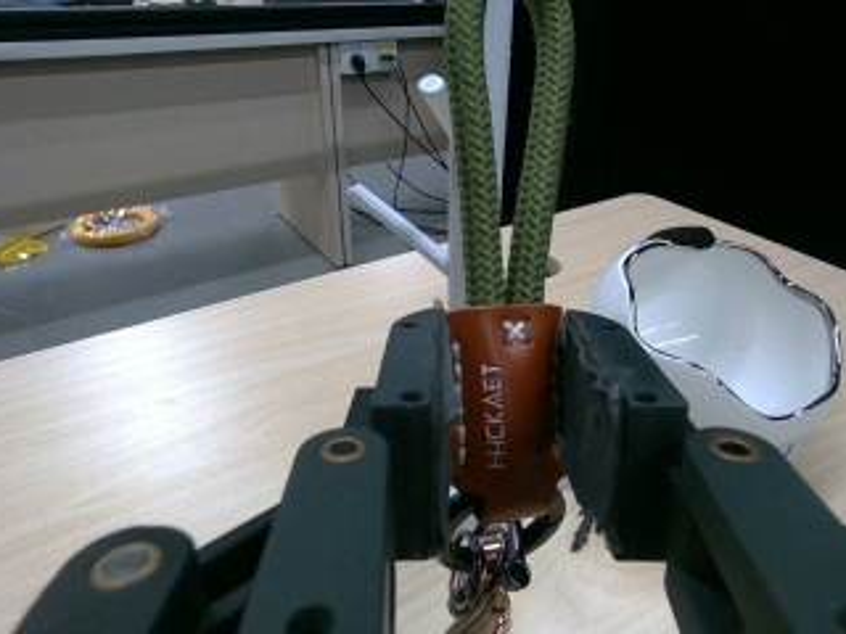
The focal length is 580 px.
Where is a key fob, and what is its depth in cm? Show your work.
Position in the image: (506, 402)
Edges: (503, 307), (503, 519)
Span in the image = 519 - 307 = 212 px
Physical span ≈ 3.6 cm
Distance = focal length * physical span / span in the image = 580 * 3.6 / 212 = 9.8 cm
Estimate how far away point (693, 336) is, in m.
0.36
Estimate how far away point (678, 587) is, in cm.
7.4
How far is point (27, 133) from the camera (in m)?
1.28
